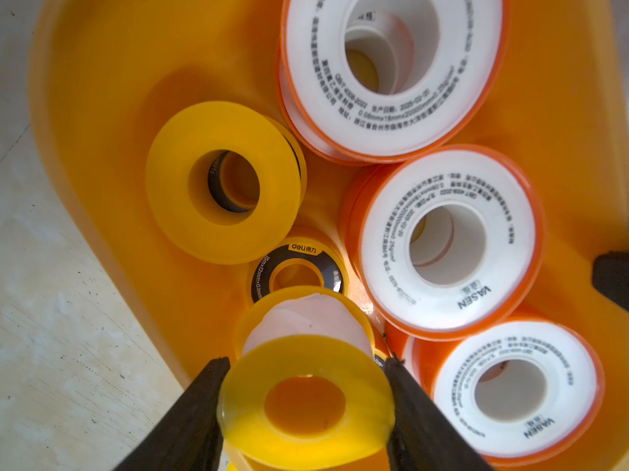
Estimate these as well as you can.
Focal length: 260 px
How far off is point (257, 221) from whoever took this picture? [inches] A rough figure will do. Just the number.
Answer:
4
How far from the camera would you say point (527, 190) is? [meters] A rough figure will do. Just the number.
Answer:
0.10
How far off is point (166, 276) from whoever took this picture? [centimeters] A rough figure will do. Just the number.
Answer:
10
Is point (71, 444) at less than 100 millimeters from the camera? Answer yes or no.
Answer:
No.
